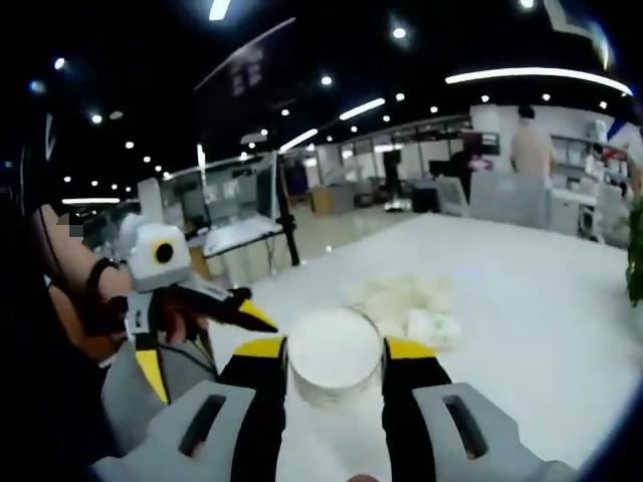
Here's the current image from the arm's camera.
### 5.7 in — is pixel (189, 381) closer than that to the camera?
No

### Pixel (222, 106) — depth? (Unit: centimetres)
63.0 cm.

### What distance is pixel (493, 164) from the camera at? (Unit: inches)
Around 86.9 in.

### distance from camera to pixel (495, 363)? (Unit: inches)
Maybe 8.7 in.

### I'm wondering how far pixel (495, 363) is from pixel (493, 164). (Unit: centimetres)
311.8 cm or so.

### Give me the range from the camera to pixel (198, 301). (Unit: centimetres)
It's roughly 20.4 cm from the lens.

